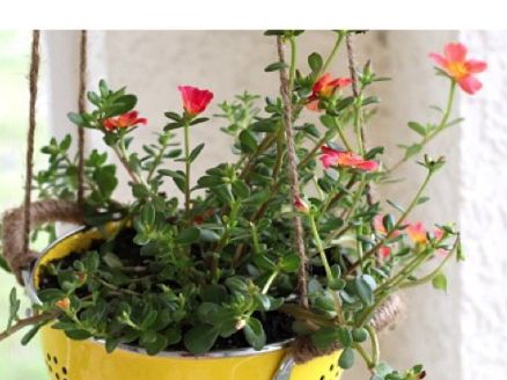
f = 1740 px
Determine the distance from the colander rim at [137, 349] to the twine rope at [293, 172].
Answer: 16.2 centimeters
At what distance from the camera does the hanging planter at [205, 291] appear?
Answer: 121.3 centimeters
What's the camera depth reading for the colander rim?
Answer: 119.2 centimeters
